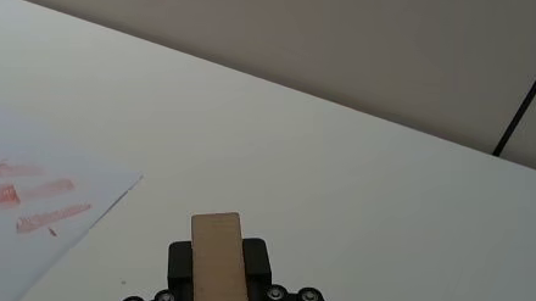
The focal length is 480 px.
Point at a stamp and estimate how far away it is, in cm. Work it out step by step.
Location: (216, 279)
Endpoints: (193, 284), (246, 282)
Size in pixels = sqrt((246 - 193)^2 + (284 - 282)^2) = 53 px
Actual size ≈ 1.7 cm
Depth = focal length * actual size / size in pixels = 480 * 1.7 / 53 = 15.4 cm
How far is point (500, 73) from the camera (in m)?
0.35
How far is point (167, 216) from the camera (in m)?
0.28
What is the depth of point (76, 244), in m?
0.26
